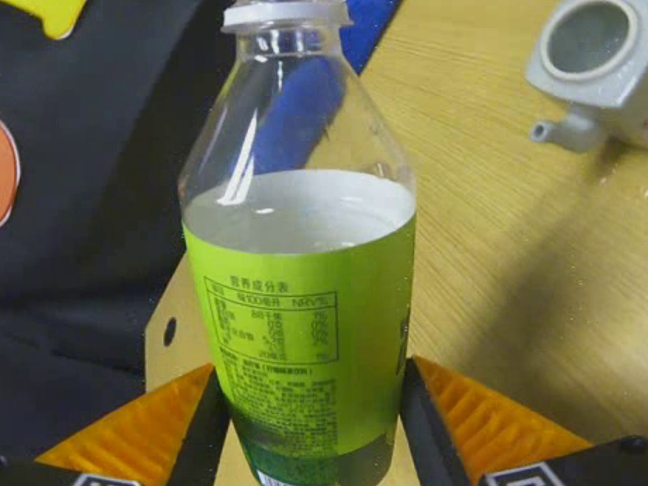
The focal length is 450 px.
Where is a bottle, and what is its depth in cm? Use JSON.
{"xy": [296, 179], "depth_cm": 9.2}
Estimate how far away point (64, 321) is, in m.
0.760
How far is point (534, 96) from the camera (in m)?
0.239
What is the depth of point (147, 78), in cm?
60.1
